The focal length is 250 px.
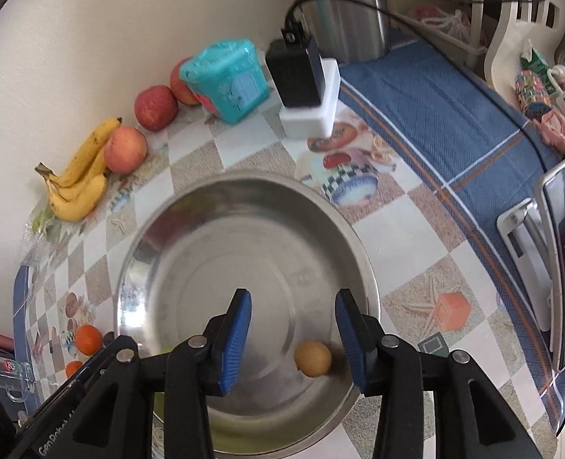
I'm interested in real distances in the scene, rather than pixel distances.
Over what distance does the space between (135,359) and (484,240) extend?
0.233m

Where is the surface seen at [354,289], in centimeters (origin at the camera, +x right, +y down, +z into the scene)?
(4.7, 3.9, 15.1)

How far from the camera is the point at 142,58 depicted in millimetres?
294

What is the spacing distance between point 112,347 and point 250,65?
297 mm

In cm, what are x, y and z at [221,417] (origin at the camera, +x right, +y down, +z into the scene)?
(-5.2, 15.6, 15.6)

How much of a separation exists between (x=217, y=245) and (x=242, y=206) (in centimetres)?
4.3

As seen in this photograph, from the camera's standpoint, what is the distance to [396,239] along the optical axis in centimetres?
17.5

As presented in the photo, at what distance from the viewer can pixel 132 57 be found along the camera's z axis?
28.2cm

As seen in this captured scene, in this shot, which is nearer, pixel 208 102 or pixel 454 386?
pixel 454 386

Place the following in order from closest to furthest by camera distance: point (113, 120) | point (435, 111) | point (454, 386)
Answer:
point (454, 386) → point (435, 111) → point (113, 120)

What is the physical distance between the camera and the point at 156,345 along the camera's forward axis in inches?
7.85

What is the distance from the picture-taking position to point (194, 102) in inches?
12.73

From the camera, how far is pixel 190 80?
0.222 m

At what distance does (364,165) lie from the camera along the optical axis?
0.207 meters

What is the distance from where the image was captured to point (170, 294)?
21.8 centimetres

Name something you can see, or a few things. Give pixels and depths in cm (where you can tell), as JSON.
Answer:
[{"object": "small brown fruit", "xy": [313, 359], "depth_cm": 13.9}, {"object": "steel bowl", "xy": [196, 245], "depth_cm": 22.7}, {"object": "teal toy house", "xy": [224, 79], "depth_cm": 22.5}, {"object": "phone stand", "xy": [531, 267]}, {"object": "white block", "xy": [308, 123], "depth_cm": 22.1}, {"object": "blue cloth", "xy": [452, 125], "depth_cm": 19.5}]

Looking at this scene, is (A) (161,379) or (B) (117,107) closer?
(A) (161,379)

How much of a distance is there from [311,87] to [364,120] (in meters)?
0.072
